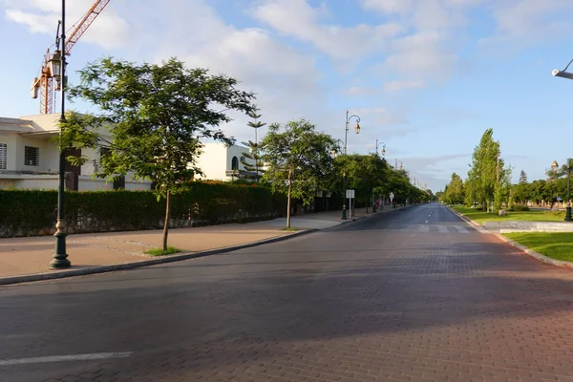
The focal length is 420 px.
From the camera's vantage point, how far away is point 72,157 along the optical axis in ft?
39.5

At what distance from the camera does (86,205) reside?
1883 cm

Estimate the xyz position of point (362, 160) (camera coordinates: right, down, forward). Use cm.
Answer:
(794, -315, 4397)

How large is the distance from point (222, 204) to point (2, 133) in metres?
16.9

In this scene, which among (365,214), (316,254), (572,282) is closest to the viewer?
(572,282)

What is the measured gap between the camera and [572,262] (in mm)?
11672

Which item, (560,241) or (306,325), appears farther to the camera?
(560,241)

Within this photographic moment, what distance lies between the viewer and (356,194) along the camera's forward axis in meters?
48.6

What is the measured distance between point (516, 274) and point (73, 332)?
9.84m

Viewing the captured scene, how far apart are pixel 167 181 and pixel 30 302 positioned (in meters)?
5.69

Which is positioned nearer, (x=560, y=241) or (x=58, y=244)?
(x=58, y=244)

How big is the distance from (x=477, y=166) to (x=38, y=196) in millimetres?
55141

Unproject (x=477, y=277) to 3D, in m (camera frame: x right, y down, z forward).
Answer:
(4.52, 2.04, 9.92)

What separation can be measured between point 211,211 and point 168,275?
15.8 meters

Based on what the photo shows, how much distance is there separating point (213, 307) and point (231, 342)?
5.87 feet

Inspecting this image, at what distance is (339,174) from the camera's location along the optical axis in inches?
1393

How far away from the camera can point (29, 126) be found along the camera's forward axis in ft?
99.1

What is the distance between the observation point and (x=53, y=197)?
18.0 m

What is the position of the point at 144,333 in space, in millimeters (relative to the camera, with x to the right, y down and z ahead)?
(-1846, 1859, 5473)

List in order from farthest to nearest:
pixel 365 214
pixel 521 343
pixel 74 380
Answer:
pixel 365 214 → pixel 521 343 → pixel 74 380

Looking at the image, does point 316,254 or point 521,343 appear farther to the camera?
point 316,254

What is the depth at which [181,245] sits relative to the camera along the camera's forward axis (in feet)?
49.4

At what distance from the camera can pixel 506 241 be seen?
1866cm
